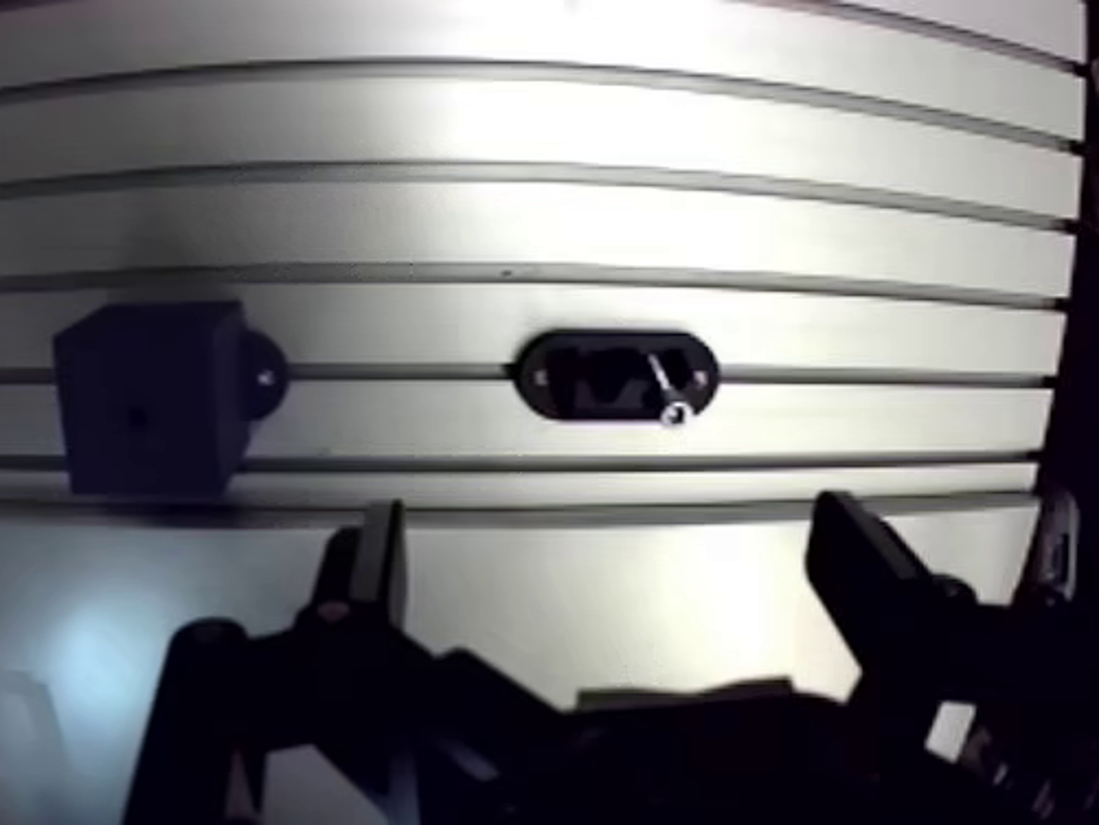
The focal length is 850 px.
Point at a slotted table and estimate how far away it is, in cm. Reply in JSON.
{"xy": [413, 196], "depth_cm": 39.1}
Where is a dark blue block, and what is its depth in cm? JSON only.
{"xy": [148, 396], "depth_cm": 34.4}
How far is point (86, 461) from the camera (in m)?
0.351
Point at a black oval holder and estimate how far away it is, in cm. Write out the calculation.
Pixel: (617, 378)
Edge pixels: (507, 371), (722, 379)
Apparent size = √((722 − 507)² + (379 − 371)²) = 215 px
Real size ≈ 11.0 cm
Distance from the camera = focal length × real size ÷ apparent size = 850 × 11.0 ÷ 215 = 43.5 cm
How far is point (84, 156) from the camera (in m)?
0.375
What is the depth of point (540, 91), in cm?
37.8
